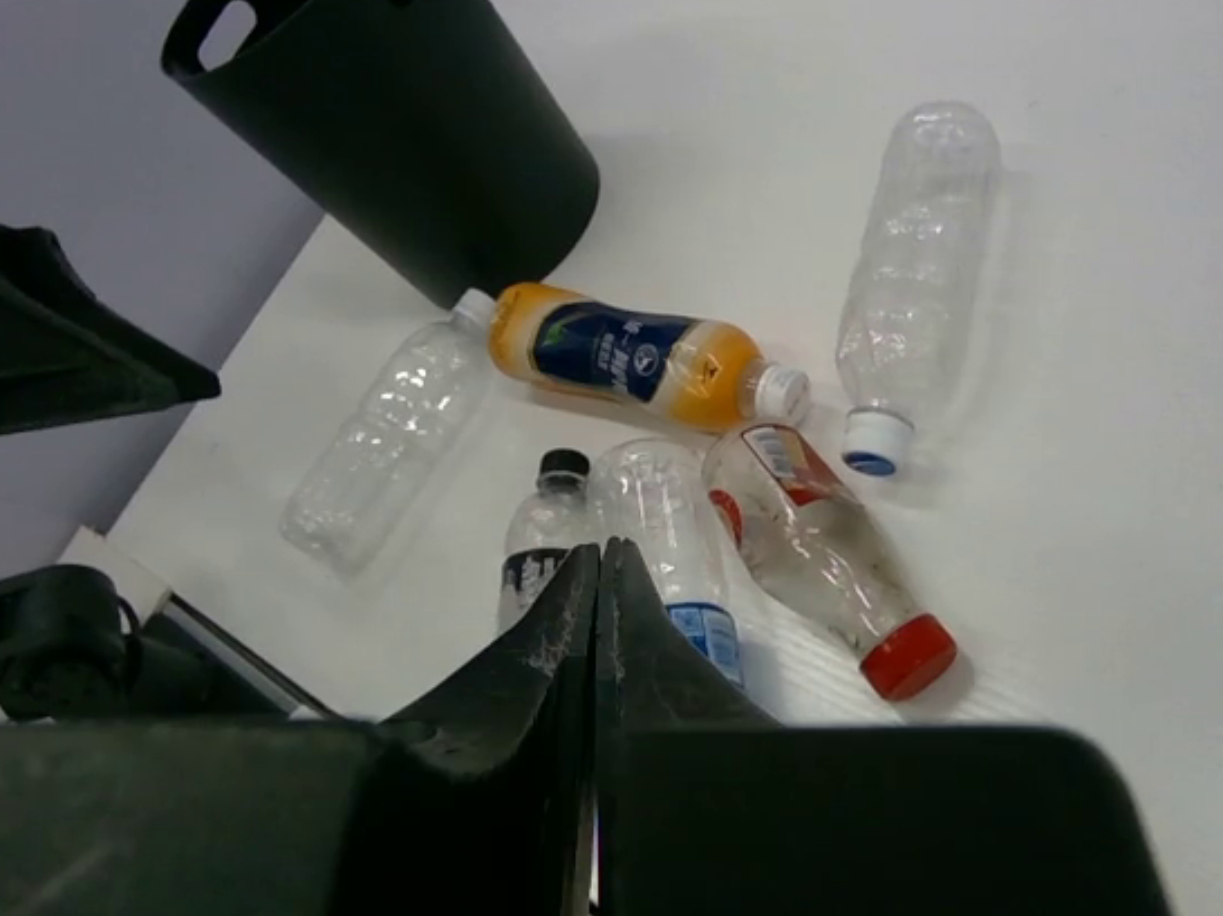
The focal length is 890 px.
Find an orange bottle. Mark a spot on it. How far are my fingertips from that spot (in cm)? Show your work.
Where the fingertips would meet: pixel (607, 554), depth ≈ 14.9 cm
Orange bottle: pixel (691, 370), depth ≈ 47.4 cm
Ahead = object depth - fingertip depth = 47.4 - 14.9 = 32.5 cm
Right of the fingertips ≈ 3.3 cm
Down from the fingertips ≈ -5.6 cm
Straight-line distance = √(ahead² + right² + down²) = √(32.5² + 3.3² + (-5.6)²) = 33.1 cm
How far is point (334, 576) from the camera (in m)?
0.616
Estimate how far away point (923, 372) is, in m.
0.426
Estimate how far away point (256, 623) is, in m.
0.631
